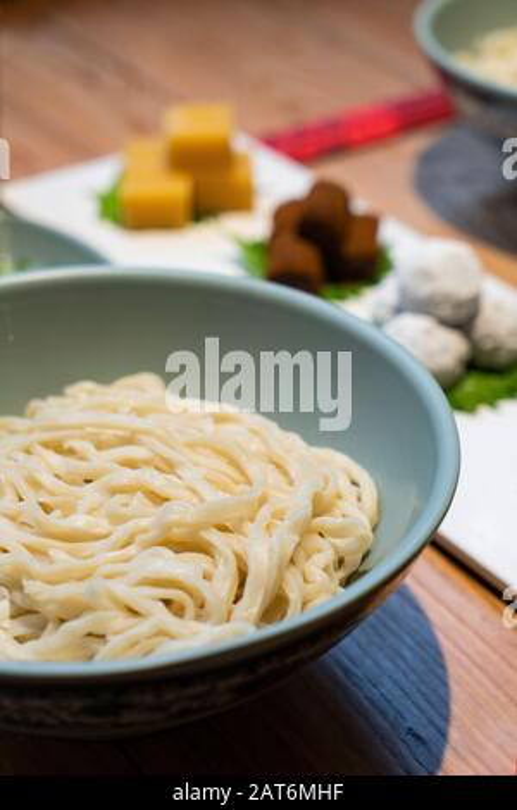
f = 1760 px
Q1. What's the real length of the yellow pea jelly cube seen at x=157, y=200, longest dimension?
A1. 35 mm

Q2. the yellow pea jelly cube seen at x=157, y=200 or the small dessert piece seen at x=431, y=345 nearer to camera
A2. The small dessert piece

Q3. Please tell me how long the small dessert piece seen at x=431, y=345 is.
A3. 36 mm

